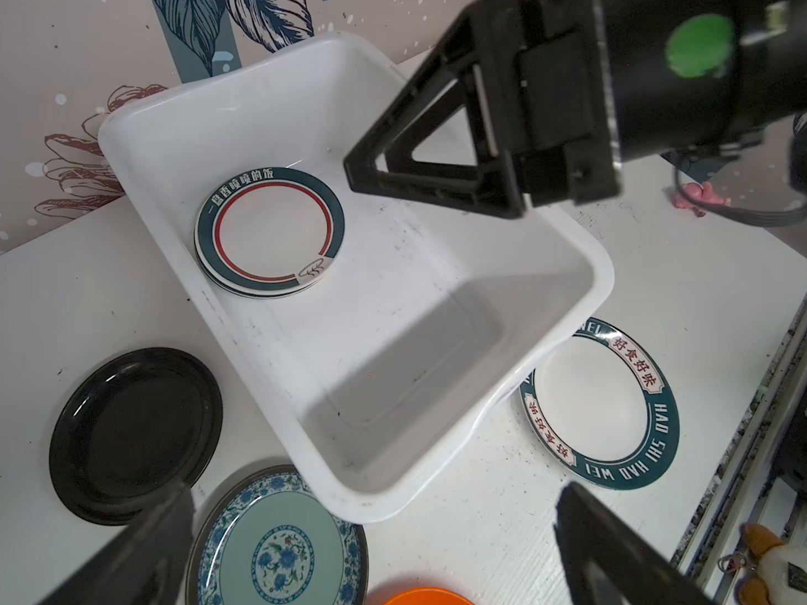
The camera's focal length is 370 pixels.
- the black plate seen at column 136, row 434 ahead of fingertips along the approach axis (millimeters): 208
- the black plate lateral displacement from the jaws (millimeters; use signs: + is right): -229
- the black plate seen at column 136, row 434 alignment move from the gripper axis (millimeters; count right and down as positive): (-229, 197)
